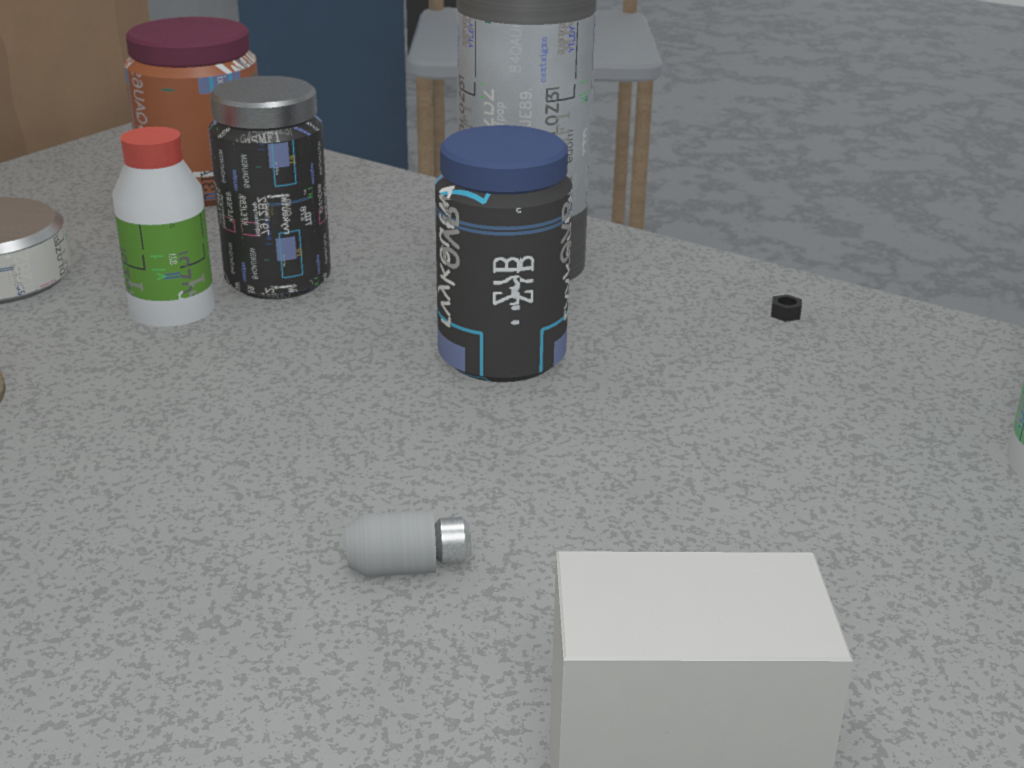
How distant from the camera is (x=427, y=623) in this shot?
47.2cm

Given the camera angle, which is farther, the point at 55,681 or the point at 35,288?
the point at 35,288

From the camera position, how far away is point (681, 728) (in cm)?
35.2

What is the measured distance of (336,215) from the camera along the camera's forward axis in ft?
2.722

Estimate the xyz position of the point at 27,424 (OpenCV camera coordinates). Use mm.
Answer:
(-226, 19, 594)

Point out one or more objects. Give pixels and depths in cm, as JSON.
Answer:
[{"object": "plug", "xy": [405, 542], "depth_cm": 48.4}, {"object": "bottle", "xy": [162, 231], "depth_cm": 65.9}]

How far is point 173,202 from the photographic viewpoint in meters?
0.656

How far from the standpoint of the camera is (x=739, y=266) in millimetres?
765

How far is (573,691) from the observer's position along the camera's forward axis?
34.5 cm

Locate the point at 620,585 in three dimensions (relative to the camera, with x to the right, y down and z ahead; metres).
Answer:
(0.031, 0.058, 0.367)

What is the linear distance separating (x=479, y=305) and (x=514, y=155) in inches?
2.88

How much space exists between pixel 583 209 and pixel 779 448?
0.704 ft

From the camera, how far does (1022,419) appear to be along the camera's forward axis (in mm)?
560

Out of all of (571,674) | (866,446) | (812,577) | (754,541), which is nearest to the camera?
(571,674)

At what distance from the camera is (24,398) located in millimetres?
615

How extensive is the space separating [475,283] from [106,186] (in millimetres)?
382

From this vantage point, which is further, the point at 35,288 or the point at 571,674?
the point at 35,288

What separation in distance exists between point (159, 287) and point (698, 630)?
0.419 meters
